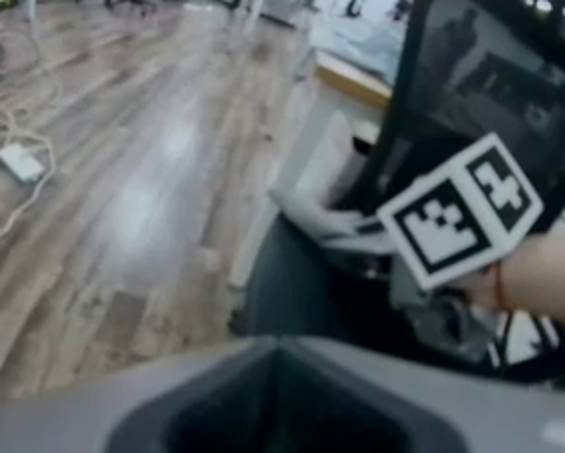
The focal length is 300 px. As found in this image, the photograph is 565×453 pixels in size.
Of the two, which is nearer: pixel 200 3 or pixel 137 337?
pixel 137 337

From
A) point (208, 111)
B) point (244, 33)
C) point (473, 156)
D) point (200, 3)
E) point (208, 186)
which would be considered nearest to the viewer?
point (473, 156)

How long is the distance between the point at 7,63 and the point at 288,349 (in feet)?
7.818

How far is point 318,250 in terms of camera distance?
33.5 cm

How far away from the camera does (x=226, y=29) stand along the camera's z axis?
3.468 meters

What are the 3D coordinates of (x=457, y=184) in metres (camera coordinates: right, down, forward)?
(0.108, -0.024, 0.171)

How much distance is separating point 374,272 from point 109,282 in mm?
839

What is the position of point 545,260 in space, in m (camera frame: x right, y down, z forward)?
(0.181, 0.028, 0.173)

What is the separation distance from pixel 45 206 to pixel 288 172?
2.893ft

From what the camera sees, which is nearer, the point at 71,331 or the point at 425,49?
the point at 425,49

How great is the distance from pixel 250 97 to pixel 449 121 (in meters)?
1.903

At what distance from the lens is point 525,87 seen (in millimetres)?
421

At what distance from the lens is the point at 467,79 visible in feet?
1.411

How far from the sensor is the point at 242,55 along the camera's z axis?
9.265 feet

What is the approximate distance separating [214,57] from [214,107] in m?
1.098

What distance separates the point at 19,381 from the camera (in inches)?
22.09

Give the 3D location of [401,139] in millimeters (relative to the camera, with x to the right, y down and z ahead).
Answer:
(204, -144, 483)

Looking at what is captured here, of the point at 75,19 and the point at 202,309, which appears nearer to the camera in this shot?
the point at 202,309

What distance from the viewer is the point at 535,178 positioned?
486 mm

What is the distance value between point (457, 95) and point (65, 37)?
110.51 inches

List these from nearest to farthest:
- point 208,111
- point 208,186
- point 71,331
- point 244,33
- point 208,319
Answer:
1. point 71,331
2. point 208,319
3. point 208,186
4. point 208,111
5. point 244,33

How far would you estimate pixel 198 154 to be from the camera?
1.424 m

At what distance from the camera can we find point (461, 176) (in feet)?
0.552
